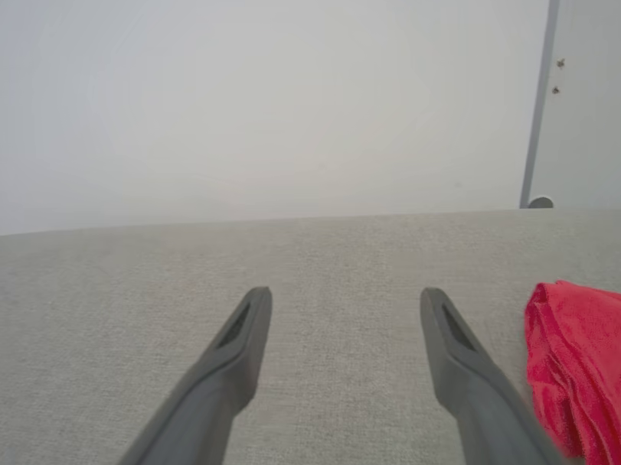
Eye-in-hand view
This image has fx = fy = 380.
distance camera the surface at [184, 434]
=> 0.065 m.
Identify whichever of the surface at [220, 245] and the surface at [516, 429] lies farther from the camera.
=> The surface at [220, 245].
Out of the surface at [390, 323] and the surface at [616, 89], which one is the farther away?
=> The surface at [616, 89].
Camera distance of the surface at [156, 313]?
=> 0.335 m.
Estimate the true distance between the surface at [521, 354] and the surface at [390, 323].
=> 0.088 m.
